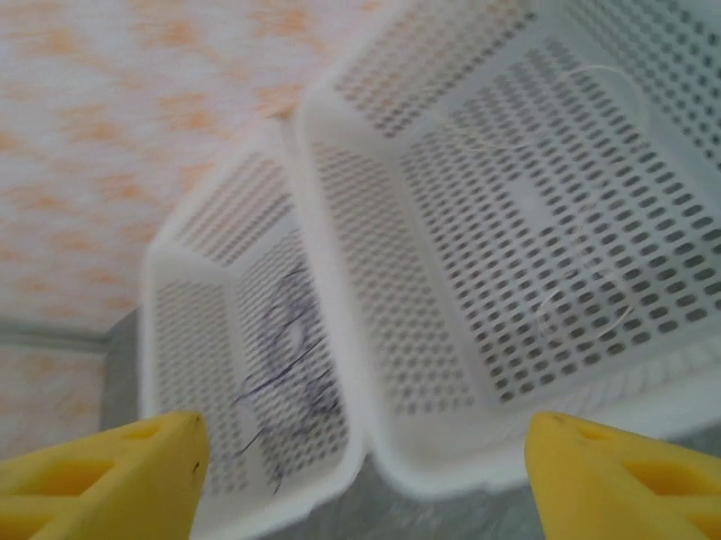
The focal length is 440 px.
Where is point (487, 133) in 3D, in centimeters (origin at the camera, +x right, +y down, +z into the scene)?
(10.6, -11.6, 38.1)

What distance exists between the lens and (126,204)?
532 millimetres

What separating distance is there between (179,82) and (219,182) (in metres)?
0.111

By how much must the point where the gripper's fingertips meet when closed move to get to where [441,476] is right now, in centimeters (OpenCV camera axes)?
(3.9, 7.4, 13.3)

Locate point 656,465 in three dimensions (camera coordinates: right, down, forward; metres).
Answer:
(0.047, 0.032, 0.071)

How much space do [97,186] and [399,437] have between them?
1.469 ft

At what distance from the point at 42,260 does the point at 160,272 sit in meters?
0.213

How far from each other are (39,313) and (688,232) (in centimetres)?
87.8

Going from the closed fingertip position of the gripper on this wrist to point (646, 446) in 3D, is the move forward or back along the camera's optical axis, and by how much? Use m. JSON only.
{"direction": "back", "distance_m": 0.020}

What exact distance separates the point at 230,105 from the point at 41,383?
637 mm

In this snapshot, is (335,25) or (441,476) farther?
(335,25)

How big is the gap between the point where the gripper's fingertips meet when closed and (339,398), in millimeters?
330

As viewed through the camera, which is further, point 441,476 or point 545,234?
point 545,234

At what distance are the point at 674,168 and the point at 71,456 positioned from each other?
33.9 cm

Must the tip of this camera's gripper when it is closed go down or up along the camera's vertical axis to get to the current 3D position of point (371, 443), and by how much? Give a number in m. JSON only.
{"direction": "down", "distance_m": 0.070}

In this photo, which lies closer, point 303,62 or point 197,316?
point 303,62

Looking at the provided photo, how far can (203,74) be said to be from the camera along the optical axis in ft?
1.315

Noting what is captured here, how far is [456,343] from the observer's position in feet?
1.120

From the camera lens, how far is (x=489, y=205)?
36.5 cm

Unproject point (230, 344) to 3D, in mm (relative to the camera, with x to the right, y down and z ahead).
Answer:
(-161, 94, 525)

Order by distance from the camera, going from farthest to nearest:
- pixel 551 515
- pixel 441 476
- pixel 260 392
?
pixel 260 392
pixel 441 476
pixel 551 515

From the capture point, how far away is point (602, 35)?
316mm

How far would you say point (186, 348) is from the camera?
0.494m

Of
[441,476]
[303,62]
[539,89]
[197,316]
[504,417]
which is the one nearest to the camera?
[441,476]

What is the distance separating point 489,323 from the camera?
13.21 inches

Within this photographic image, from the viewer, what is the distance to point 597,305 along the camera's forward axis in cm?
29.1

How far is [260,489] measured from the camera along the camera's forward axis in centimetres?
44.4
